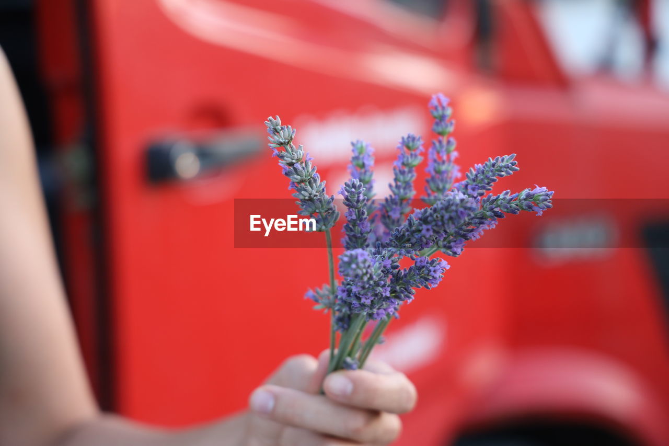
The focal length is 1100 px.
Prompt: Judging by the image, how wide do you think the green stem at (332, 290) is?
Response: around 0.002 m

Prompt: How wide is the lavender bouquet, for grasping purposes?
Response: around 0.107 m

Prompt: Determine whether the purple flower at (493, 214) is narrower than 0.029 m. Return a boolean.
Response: true

